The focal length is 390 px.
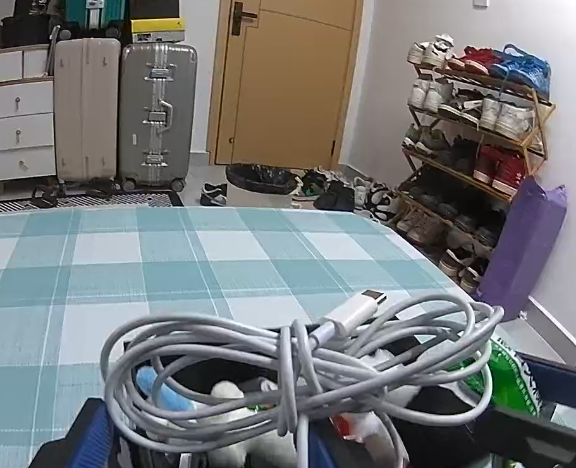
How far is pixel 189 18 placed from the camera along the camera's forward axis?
194.1 cm

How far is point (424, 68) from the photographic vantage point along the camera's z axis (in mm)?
1645

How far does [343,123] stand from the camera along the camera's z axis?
8.609ft

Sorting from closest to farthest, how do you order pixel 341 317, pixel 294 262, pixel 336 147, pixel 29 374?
pixel 341 317 < pixel 29 374 < pixel 294 262 < pixel 336 147

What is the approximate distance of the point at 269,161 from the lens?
2.549m

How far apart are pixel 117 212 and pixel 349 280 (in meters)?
0.317

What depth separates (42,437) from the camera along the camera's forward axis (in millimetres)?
174

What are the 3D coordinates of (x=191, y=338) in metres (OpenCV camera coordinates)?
(-0.026, 0.029, 0.102)

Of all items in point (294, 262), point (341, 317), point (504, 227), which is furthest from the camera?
point (504, 227)

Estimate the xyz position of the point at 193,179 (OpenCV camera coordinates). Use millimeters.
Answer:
(-502, -307, 2071)

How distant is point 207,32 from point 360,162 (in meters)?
1.272

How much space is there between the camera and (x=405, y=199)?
6.111 feet

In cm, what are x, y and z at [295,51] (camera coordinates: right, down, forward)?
(9.8, -115.4, 227.3)

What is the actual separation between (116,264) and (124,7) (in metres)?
1.657

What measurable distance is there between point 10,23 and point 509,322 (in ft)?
8.081

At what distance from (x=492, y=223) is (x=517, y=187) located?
21.0 centimetres

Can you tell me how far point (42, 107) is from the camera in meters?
1.434

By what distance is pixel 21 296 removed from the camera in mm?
289

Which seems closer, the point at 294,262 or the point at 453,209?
the point at 294,262

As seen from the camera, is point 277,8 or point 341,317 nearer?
point 341,317

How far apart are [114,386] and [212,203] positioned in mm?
1583

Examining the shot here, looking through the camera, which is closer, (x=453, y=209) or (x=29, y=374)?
(x=29, y=374)

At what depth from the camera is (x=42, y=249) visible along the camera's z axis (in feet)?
1.210
